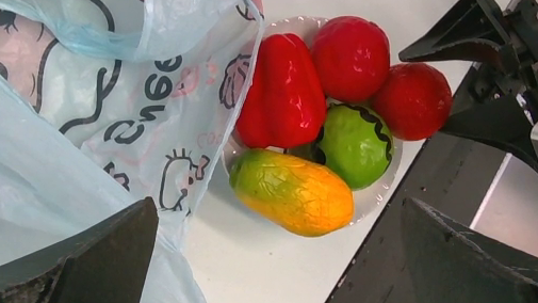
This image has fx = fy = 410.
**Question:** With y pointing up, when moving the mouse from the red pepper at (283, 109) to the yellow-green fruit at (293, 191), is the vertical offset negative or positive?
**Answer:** negative

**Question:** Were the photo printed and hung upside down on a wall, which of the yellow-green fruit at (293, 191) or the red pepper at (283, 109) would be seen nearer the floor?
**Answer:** the red pepper

